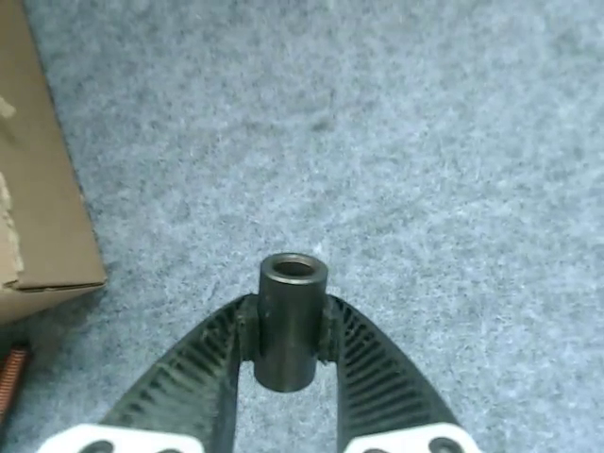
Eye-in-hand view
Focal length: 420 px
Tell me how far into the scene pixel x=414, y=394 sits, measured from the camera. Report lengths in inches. 3.4 inches
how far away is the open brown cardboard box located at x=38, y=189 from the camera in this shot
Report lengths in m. 0.157 metres
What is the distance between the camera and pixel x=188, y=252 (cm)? 18.2 centimetres
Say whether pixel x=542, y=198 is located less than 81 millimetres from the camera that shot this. No
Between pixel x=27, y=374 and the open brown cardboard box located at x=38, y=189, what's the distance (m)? 0.086 metres
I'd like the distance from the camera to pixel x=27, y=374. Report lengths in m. 0.185 metres
